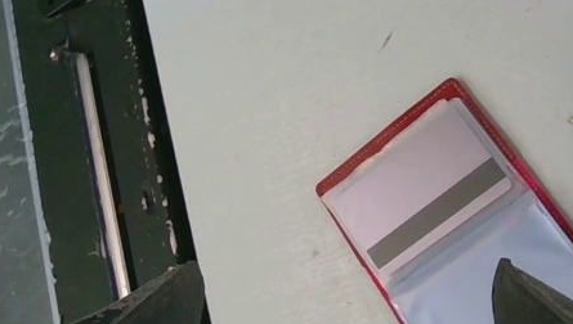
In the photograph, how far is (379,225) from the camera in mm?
305

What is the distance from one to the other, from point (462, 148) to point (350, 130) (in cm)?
7.3

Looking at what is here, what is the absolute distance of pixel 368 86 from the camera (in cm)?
33.4

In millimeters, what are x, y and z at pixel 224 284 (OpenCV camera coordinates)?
(-40, 81, 364)

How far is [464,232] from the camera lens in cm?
27.9

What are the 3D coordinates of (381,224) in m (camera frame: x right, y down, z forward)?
(0.053, 0.035, 0.304)

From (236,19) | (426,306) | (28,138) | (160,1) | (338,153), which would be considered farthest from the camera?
(28,138)

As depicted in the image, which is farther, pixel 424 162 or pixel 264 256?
pixel 264 256

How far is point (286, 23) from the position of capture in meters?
0.372

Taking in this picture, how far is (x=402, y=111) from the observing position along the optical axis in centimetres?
32.0

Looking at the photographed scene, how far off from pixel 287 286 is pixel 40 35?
307mm

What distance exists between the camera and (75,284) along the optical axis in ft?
1.399

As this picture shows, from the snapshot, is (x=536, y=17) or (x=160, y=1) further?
(x=160, y=1)

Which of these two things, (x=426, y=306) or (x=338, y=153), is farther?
(x=338, y=153)

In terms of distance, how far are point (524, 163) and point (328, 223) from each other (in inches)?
4.65

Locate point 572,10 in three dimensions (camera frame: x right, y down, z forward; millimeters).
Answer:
(148, -79, 279)

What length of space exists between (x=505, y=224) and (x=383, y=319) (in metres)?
0.088

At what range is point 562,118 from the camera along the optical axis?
27.3cm

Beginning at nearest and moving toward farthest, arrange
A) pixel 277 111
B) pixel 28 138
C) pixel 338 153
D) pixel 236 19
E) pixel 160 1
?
pixel 338 153 → pixel 277 111 → pixel 236 19 → pixel 160 1 → pixel 28 138

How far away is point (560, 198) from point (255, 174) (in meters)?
0.187

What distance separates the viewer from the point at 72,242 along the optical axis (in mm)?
435

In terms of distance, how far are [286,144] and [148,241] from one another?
126 mm

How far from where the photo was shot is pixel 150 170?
410 millimetres
